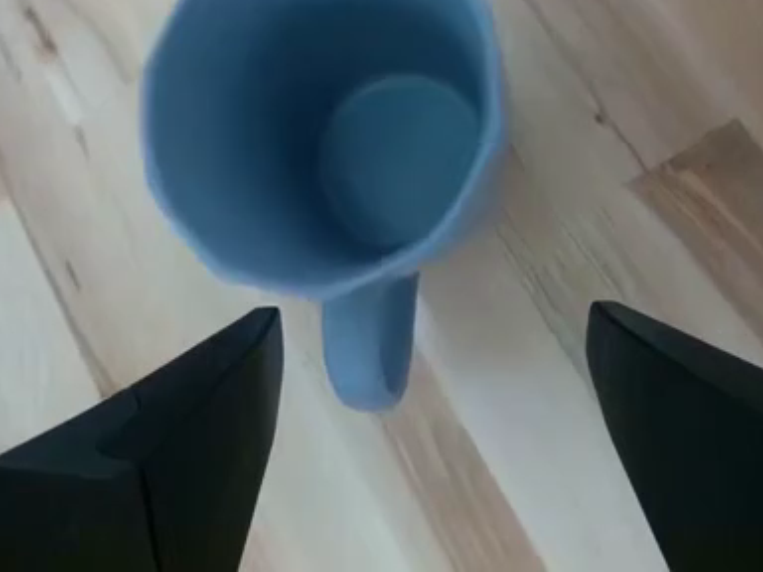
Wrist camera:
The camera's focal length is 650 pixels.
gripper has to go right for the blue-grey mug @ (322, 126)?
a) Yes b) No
b

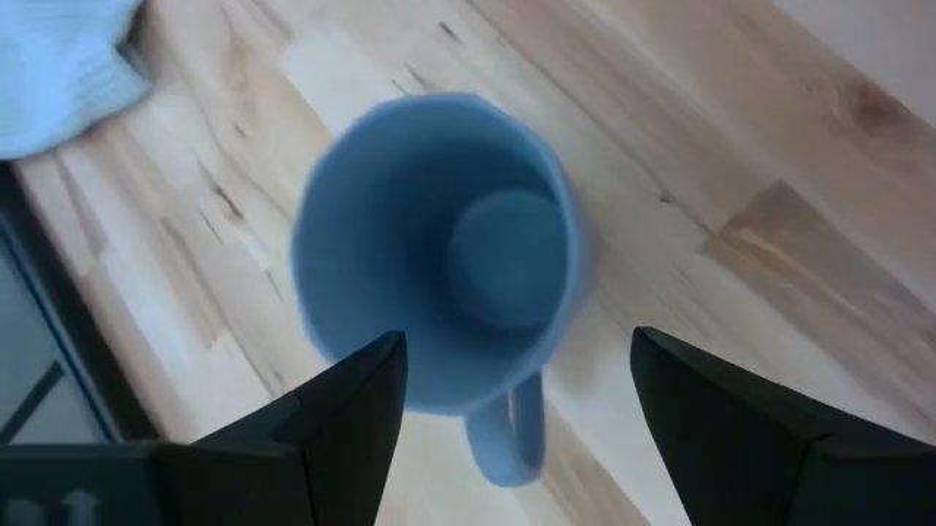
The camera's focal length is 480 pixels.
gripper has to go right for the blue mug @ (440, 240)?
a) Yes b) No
b

